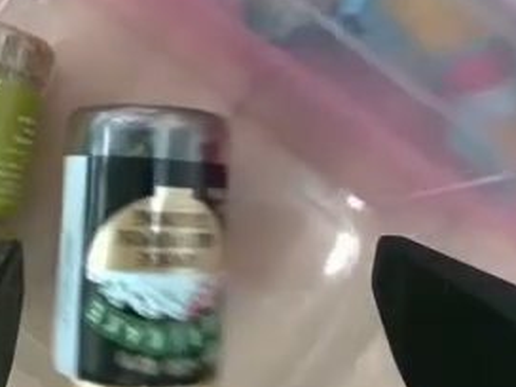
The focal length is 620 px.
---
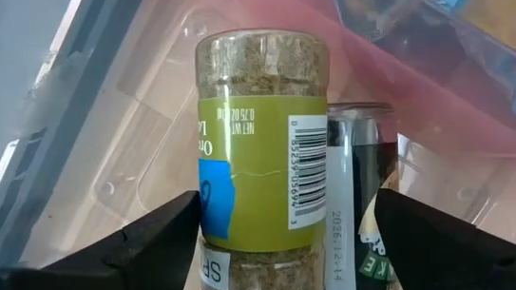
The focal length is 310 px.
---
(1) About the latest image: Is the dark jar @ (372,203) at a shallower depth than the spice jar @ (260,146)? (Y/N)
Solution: N.
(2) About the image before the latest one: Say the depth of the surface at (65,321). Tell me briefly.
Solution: Approximately 19.2 centimeters.
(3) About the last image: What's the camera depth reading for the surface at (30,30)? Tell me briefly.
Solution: Maybe 19.7 centimeters.
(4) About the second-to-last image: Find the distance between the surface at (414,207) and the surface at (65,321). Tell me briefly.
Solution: Somewhere around 14.6 centimeters.
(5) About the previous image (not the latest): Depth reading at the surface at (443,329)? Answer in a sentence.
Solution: It's roughly 9.3 centimeters from the lens.
